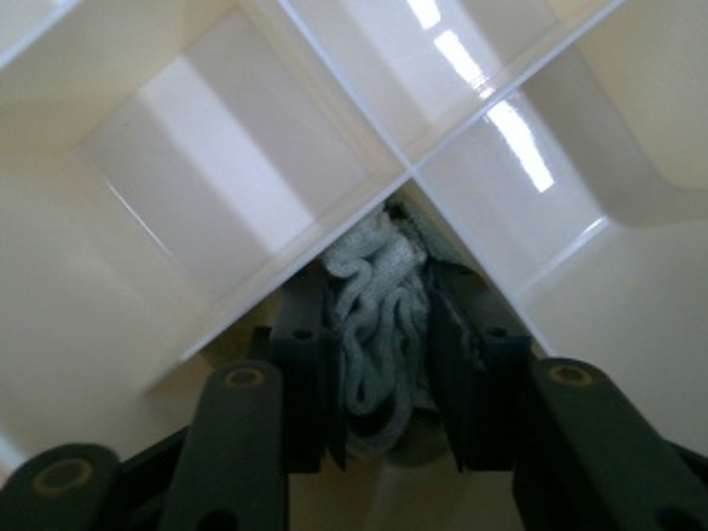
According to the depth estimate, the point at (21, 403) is 6.2 cm from the camera.
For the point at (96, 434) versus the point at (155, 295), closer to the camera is the point at (96, 434).
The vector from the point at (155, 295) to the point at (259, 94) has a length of 5.8 cm.
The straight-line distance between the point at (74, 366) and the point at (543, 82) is 12.8 cm.
